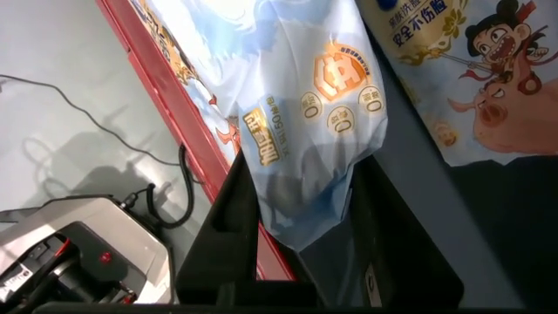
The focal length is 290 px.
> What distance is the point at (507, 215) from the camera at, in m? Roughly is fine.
Maybe 0.23 meters.
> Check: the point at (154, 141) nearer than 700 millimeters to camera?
No.
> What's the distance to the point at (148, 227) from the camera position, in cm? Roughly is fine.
Maybe 88 centimeters.
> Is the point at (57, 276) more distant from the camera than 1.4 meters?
No.
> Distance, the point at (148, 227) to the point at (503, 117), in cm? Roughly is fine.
Around 92 centimeters.
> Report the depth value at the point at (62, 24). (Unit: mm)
1057 millimeters, roughly.
